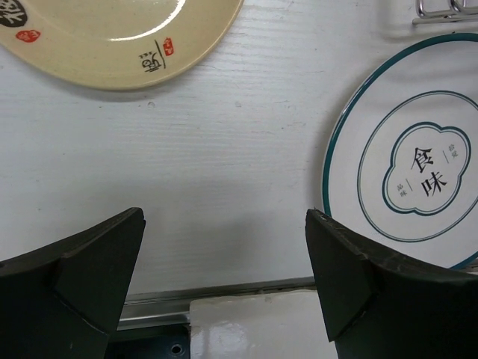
What about the tan plate near (101, 44), within 10 inches of the jaw tips?
A: No
B: Yes
B
In a straight line, how far is the dish rack near (460, 16) from the fingertips?
A: 8.3 inches
B: 29.2 inches
C: 15.5 inches
A
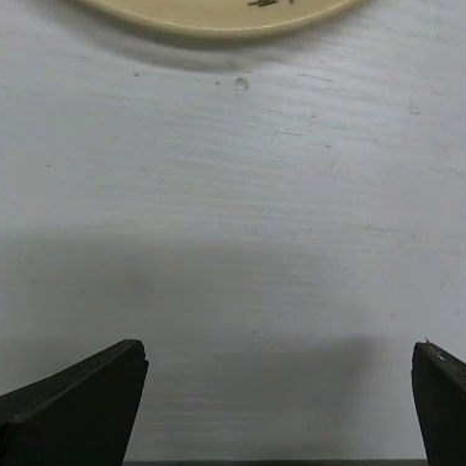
What about the tan plate near (205, 16), within 9 inches of the jaw tips?
A: No
B: Yes
B
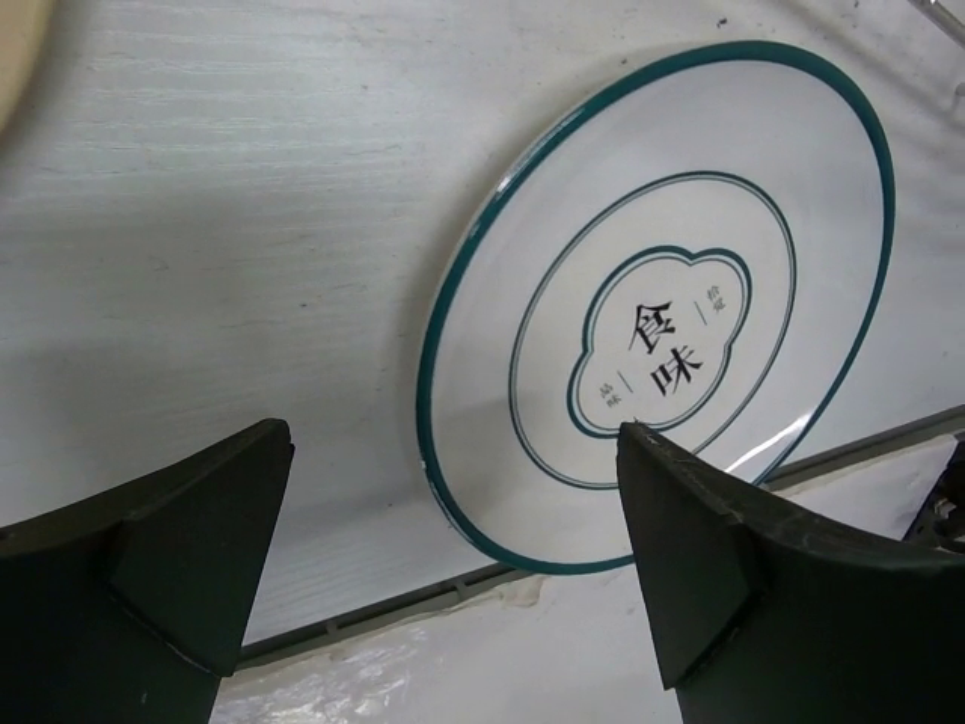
What about the tan plate near (24, 52), within 5.8 inches of the jaw tips?
A: Yes
B: No
A
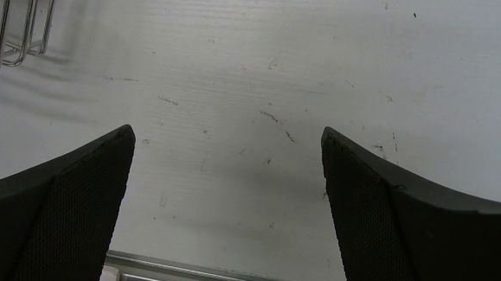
What about the dish rack near (37, 47), within 3 inches of the jaw tips?
A: No
B: Yes
A
